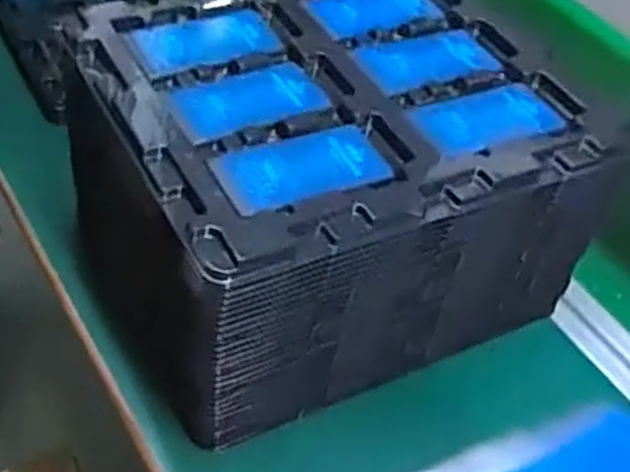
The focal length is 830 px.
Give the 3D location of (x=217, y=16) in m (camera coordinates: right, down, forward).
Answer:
(-0.061, -0.135, 0.513)

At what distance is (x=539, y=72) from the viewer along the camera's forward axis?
0.526 meters

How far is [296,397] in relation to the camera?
1.638 feet

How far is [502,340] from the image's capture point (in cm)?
59.1

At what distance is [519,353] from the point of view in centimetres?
58.5

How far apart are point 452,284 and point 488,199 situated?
2.60 inches

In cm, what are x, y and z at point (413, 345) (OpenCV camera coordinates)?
(6.2, 7.0, 53.4)

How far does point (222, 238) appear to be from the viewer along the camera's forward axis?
38.2 cm

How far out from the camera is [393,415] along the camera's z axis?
1.757 feet

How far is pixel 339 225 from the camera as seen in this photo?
1.334ft

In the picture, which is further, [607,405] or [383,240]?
[607,405]

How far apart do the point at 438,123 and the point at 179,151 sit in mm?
146

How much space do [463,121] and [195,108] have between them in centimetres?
14.9

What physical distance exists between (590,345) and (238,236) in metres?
0.321

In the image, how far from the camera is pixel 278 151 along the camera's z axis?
437mm

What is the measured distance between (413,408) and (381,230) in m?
0.172

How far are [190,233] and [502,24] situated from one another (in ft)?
0.926

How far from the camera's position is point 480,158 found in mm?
454

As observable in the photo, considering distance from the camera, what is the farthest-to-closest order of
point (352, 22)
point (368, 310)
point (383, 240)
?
point (352, 22) → point (368, 310) → point (383, 240)

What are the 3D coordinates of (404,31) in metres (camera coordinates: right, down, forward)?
(0.056, -0.129, 0.538)

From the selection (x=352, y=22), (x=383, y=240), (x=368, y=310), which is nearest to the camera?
(x=383, y=240)

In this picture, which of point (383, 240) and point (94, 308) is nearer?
point (383, 240)

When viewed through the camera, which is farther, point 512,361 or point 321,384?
point 512,361
